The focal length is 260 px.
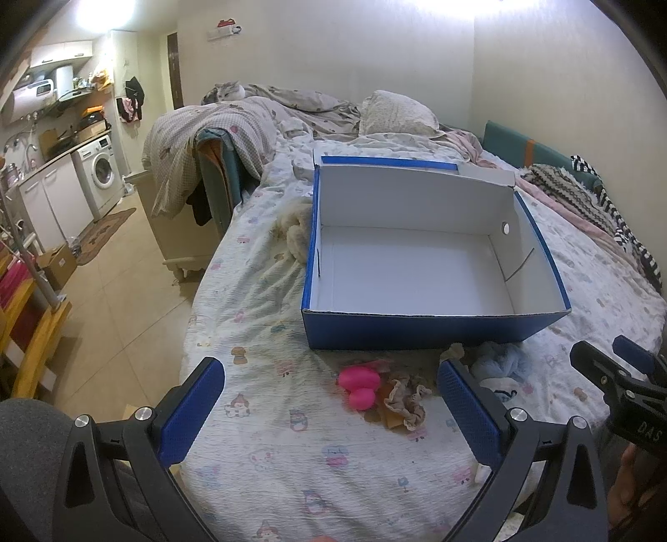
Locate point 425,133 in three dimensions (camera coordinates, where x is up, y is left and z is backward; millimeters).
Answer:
(742, -465, -1053)

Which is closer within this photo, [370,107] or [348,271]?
[348,271]

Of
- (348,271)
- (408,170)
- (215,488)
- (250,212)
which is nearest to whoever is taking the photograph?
(215,488)

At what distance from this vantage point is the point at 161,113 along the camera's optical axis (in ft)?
7.89

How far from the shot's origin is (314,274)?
0.872 ft

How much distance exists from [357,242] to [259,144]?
43.7cm

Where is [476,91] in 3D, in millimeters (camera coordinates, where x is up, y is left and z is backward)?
(1462, -1106, -1304)

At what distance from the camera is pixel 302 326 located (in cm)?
33.9

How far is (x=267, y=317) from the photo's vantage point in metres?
0.35

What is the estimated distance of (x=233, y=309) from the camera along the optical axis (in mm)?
362

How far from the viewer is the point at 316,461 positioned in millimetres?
212

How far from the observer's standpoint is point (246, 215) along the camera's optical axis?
512 millimetres

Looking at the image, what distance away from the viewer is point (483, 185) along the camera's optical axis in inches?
13.39

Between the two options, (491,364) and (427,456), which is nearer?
(427,456)

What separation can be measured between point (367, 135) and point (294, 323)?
1.04m

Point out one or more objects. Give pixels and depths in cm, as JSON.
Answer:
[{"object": "open blue cardboard box", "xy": [433, 329], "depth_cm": 24.9}, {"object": "cat", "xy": [227, 91], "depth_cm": 85.9}, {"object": "tiled floor", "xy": [124, 292], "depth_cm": 106.9}, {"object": "pillow", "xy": [396, 111], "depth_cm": 105.9}, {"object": "beige scrunchie", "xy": [406, 402], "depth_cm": 25.4}]

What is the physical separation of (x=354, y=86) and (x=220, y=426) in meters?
1.88

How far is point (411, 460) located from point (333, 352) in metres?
0.16
